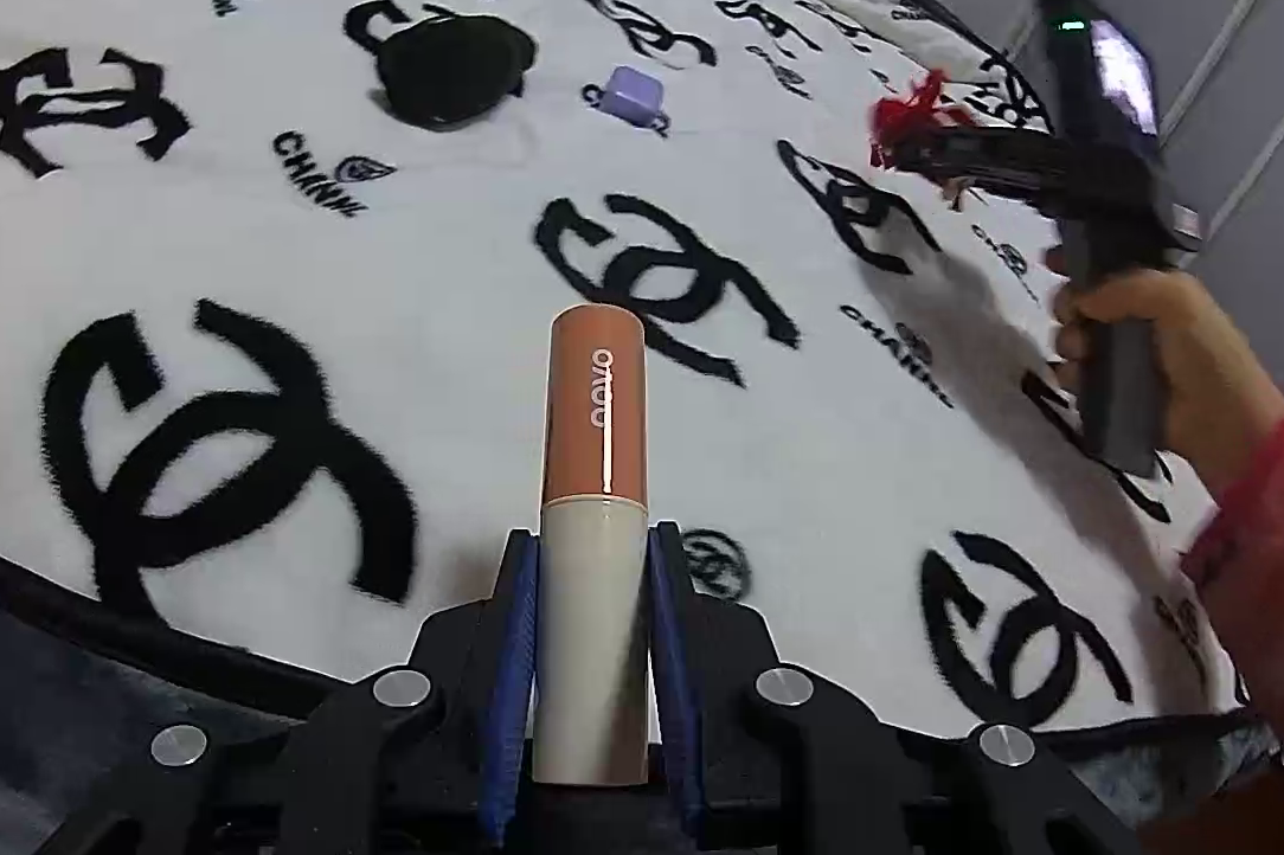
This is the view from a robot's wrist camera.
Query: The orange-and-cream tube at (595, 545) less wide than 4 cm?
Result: Yes.
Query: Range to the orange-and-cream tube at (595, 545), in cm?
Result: 11 cm from the camera.
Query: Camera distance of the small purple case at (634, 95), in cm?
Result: 37 cm.
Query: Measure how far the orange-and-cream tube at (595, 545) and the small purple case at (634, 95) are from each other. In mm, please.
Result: Roughly 317 mm in a straight line.
